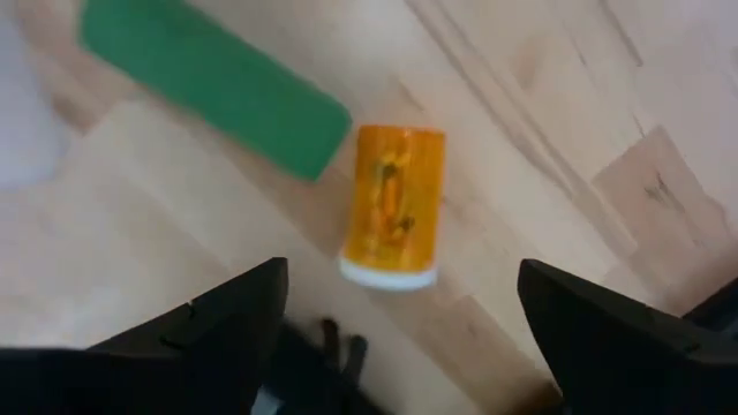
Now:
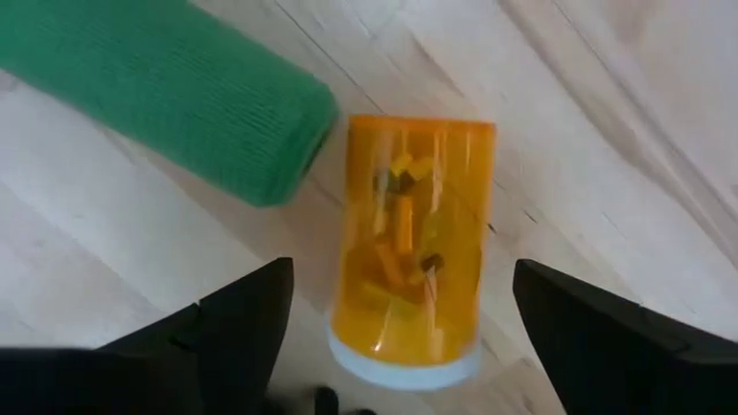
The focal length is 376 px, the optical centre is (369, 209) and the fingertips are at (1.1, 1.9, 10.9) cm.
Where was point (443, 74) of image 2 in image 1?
[416, 102]
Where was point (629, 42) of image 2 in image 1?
[527, 88]
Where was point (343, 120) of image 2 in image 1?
[354, 128]
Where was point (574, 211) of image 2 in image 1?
[497, 193]
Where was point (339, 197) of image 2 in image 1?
[350, 179]
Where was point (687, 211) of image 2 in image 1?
[569, 197]
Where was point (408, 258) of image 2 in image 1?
[393, 219]
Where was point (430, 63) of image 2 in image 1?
[409, 96]
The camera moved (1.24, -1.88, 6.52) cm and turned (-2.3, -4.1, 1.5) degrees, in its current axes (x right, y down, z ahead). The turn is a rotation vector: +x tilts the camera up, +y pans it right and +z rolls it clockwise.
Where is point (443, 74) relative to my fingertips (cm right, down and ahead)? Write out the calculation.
Match in image 1: (416, 102)
Lens distortion: small
Without the rotation = (416, 102) rotated by (2.3, 4.1, -1.5) degrees = (441, 83)
Parallax in y = 83 - 74 = 9 px, too small to triangulate
Depth ≈ 11.3 cm
Right of the camera = (x - centre x) × depth / focal length = (443 - 369) × 11.3 / 376 = 2.2 cm
Down from the camera = (y - centre y) × depth / focal length = (74 - 209) × 11.3 / 376 = -4.1 cm
From the fingertips = (right, down, depth) - fingertips = (2.2, -4.1, 11.3) - (1.1, 1.9, 10.9) = (1.1, -6.0, 0.4) cm
Between the fingers? no
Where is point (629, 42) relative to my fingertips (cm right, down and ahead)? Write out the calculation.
Match in image 1: (527, 88)
Lens distortion: small
Without the rotation = (527, 88) rotated by (2.3, 4.1, -1.5) degrees = (559, 62)
Parallax in x = 559 - 629 = -70 px
Pixels from centre = 559 - 369 = 190 px
Depth = (focal length × move right - pixels from centre × move ahead) / parallax = (376 × 1.24 - 190 × 6.52) / (-70) = (466.24 - 1238.8) / (-70) = -772.56 / (-70) = 11.0 cm
Right of the camera = (x - centre x) × depth / focal length = (629 - 369) × 11.0 / 376 = 7.6 cm
Down from the camera = (y - centre y) × depth / focal length = (42 - 209) × 11.0 / 376 = -4.9 cm
From the fingertips = (right, down, depth) - fingertips = (7.6, -4.9, 11.0) - (1.1, 1.9, 10.9) = (6.5, -6.8, 0.1) cm
Between the fingers? no
